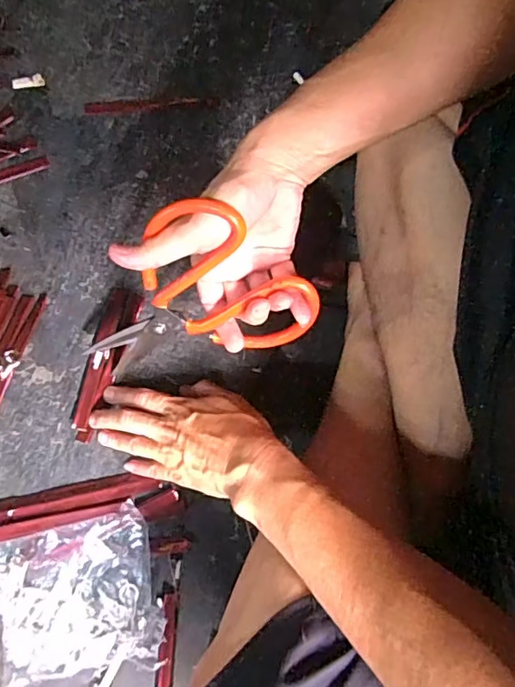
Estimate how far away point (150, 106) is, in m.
0.572
